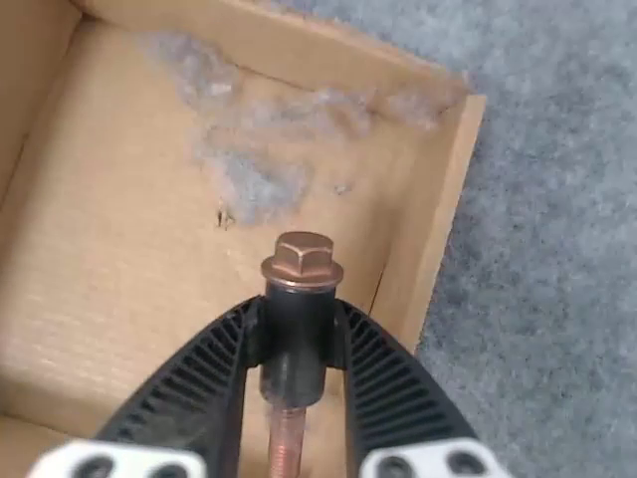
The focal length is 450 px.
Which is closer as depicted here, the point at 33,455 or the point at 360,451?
the point at 360,451

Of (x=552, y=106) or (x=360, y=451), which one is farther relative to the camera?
(x=552, y=106)

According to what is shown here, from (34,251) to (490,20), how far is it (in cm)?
26.2

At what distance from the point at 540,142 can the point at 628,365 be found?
0.122 m

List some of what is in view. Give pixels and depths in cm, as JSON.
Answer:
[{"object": "copper hex-head bolt", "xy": [301, 261], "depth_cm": 11.6}, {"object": "black cylindrical sleeve", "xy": [294, 349], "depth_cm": 11.9}, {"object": "shallow brown cardboard box", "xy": [443, 199], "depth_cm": 17.6}]

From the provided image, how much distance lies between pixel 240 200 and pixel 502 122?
14.2cm

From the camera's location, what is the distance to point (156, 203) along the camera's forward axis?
223 millimetres

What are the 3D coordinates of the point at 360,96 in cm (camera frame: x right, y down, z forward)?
(2.3, -6.7, 21.8)

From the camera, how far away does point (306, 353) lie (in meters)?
0.121

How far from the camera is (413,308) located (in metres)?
0.173

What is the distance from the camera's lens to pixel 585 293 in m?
0.233

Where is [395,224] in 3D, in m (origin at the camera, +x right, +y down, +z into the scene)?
(0.041, -0.005, 0.225)

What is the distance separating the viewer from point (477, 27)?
243 mm

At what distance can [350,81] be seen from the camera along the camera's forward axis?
8.23 inches

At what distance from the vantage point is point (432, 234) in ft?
0.573

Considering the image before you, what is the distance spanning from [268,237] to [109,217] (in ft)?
0.255

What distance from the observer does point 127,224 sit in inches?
8.74
